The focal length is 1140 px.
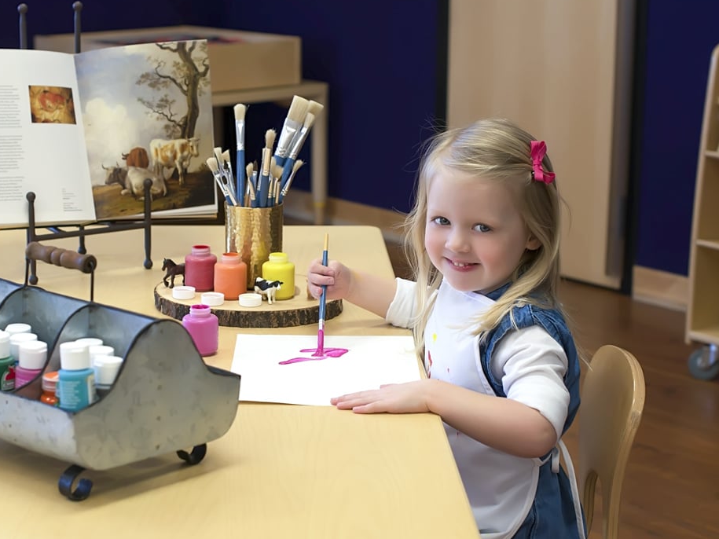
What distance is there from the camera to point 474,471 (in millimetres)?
1357

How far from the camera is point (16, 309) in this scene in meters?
1.13

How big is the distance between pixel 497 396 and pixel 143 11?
14.7 ft

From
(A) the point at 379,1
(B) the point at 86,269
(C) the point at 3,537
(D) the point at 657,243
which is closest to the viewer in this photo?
(C) the point at 3,537

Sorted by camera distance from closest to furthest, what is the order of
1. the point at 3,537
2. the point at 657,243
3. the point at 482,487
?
1. the point at 3,537
2. the point at 482,487
3. the point at 657,243

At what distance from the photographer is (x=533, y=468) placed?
1.35 meters

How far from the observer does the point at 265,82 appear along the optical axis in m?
4.81

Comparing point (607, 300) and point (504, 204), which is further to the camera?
point (607, 300)

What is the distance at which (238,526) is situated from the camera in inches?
37.9

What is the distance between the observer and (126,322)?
3.38 ft

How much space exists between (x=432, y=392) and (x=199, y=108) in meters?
0.80

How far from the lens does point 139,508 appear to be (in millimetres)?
995

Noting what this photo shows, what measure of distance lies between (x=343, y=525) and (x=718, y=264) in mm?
2642

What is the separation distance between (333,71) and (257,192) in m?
3.62

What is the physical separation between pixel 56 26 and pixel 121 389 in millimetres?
4542

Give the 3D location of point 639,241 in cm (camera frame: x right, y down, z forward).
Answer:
(98, -10, 400)

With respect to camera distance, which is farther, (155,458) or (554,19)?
(554,19)

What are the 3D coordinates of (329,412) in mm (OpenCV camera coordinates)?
(-32, 154, 1226)

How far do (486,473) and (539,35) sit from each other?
310 centimetres

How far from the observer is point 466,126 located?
1.43 m

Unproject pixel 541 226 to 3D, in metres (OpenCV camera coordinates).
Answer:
(0.22, -0.05, 1.38)

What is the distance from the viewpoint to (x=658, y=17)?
3.81 meters

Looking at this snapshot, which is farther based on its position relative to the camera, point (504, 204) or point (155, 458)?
point (504, 204)
